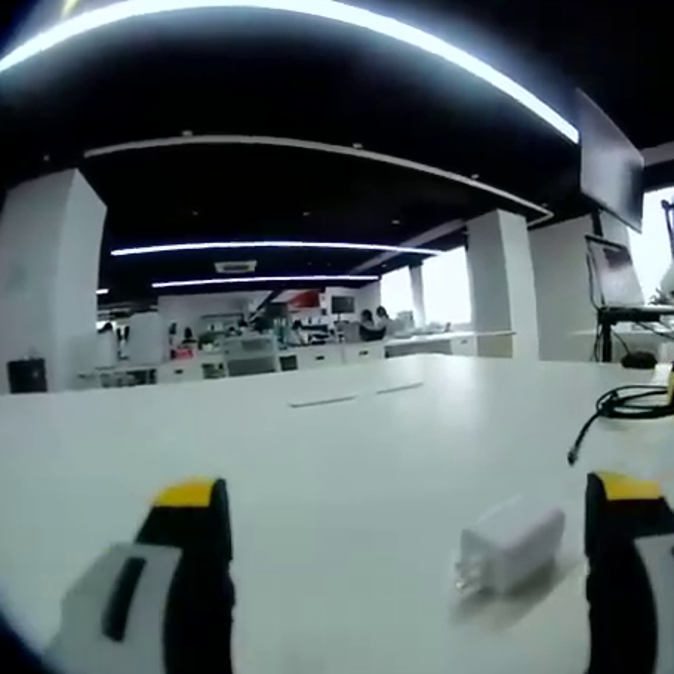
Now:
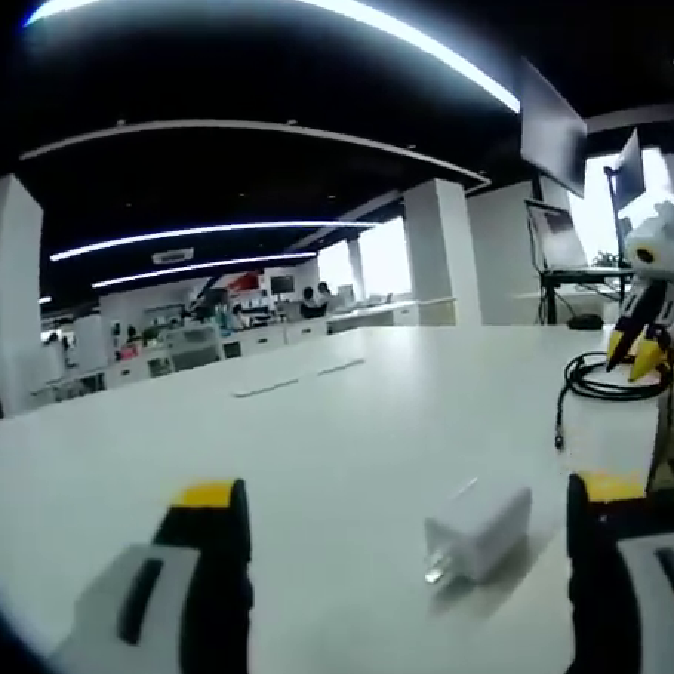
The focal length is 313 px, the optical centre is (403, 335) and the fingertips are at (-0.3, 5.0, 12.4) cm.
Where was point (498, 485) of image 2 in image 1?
[532, 506]
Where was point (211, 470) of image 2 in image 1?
[239, 471]
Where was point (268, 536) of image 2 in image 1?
[299, 540]
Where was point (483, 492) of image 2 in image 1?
[517, 511]
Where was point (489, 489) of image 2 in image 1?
[523, 509]
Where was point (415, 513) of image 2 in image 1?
[450, 527]
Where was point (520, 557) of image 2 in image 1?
[547, 576]
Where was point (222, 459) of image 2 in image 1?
[265, 464]
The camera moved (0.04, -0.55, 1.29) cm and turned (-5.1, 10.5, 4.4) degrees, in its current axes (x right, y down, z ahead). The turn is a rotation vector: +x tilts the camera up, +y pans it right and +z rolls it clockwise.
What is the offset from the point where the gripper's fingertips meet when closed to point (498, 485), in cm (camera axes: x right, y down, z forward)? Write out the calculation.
Same point in image 1: (532, 506)
Lens distortion: too large to triangulate
Estimated depth ≈ 14.0 cm
Right of the camera ≈ 4.8 cm
Down from the camera ≈ 7.6 cm
Offset = (right, down, depth) - fingertips = (4.8, 7.6, 14.0) - (-0.3, 5.0, 12.4) = (5.1, 2.6, 1.6) cm
Would closing now pinch that exact spot? no
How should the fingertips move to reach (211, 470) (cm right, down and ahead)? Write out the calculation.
Same point in image 1: (239, 471)
Lens distortion: too large to triangulate
Estimated depth ≈ 25.0 cm
Right of the camera ≈ -19.4 cm
Down from the camera ≈ 13.6 cm
Offset = (right, down, depth) - fingertips = (-19.4, 13.6, 25.0) - (-0.3, 5.0, 12.4) = (-19.1, 8.6, 12.6) cm
Would closing now pinch that exact spot? no
